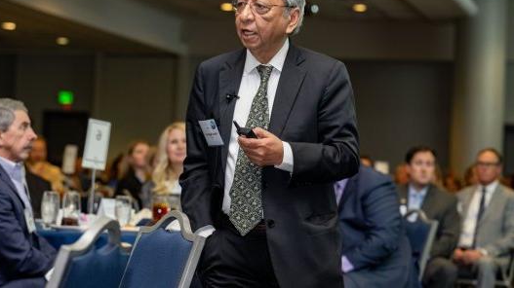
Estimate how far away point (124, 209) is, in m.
9.978
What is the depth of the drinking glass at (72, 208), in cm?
998.4
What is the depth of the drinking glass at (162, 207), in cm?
978.8
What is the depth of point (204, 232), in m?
4.559
